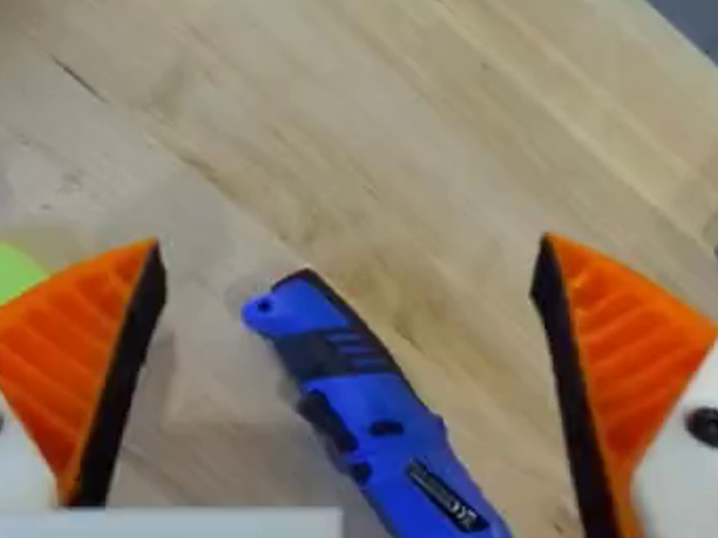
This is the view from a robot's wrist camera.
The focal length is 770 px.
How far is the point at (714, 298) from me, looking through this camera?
52.3cm
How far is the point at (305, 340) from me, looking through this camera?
37.2cm
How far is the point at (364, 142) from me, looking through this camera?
45.2cm
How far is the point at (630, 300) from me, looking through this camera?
15.5cm
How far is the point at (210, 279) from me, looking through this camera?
40.5cm
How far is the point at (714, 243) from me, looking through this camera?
53.2cm
